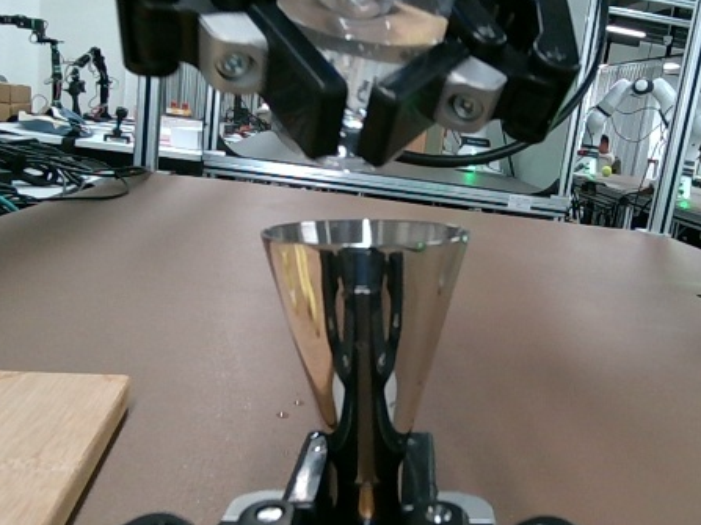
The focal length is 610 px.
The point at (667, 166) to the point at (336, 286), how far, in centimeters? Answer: ~150.0 cm
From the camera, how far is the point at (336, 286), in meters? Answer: 0.120 m from the camera.
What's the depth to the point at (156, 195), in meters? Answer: Depth: 1.097 m.
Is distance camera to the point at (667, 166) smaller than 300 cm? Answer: Yes
